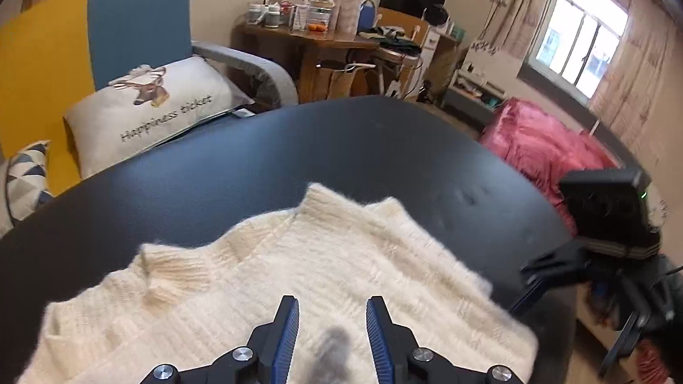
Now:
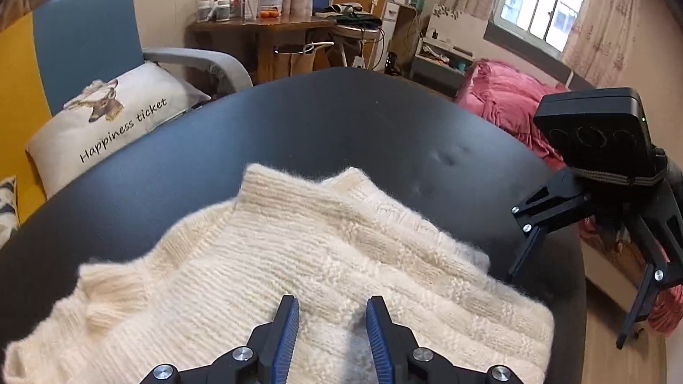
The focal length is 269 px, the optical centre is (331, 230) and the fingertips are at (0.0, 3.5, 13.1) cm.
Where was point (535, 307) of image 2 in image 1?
[522, 329]
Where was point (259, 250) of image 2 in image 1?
[319, 254]
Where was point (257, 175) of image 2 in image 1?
[318, 194]
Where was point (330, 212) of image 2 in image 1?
[377, 234]
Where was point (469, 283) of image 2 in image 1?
[473, 303]
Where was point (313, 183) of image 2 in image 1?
[365, 208]
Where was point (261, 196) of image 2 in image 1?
[320, 212]
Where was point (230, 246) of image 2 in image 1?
[292, 248]
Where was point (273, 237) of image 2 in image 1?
[330, 245]
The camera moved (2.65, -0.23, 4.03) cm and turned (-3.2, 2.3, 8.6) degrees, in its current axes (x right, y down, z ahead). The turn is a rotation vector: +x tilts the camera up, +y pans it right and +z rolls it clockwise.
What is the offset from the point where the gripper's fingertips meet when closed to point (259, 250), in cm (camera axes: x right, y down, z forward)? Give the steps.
Same point in image 1: (319, 254)
Lens distortion: small
Without the rotation = (319, 254) rotated by (3.2, -2.3, -8.6) degrees = (311, 241)
Parallax in x = 311 - 259 = 52 px
Pixels from centre = 311 - 331 = -20 px
Depth = (focal length × move right - pixels from centre × move ahead) / parallax = (269 × 2.65 - (-20) × 4.03) / 52 = (712.85 - (-80.6)) / 52 = 793.45 / 52 = 15.3 cm
Right of the camera = (x - centre x) × depth / focal length = (259 - 331) × 15.3 / 269 = -4.1 cm
Down from the camera = (y - centre y) × depth / focal length = (250 - 230) × 15.3 / 269 = 1.1 cm
Offset = (right, down, depth) - fingertips = (-4.1, 1.1, 15.3) - (0.0, 3.5, 13.1) = (-4.1, -2.4, 2.2) cm
Between the fingers? no
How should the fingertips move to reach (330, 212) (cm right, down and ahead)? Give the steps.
Same point in image 1: (377, 234)
Lens distortion: small
Without the rotation = (377, 234) rotated by (3.2, -2.3, -8.6) degrees = (365, 213)
Parallax in x = 365 - 330 = 35 px
Pixels from centre = 365 - 331 = 34 px
Depth = (focal length × move right - pixels from centre × move ahead) / parallax = (269 × 2.65 - 34 × 4.03) / 35 = (712.85 - 137.02) / 35 = 575.83 / 35 = 16.5 cm
Right of the camera = (x - centre x) × depth / focal length = (330 - 331) × 16.5 / 269 = -0.1 cm
Down from the camera = (y - centre y) × depth / focal length = (212 - 230) × 16.5 / 269 = -1.1 cm
Offset = (right, down, depth) - fingertips = (-0.1, -1.1, 16.5) - (0.0, 3.5, 13.1) = (-0.1, -4.6, 3.4) cm
Between the fingers? no
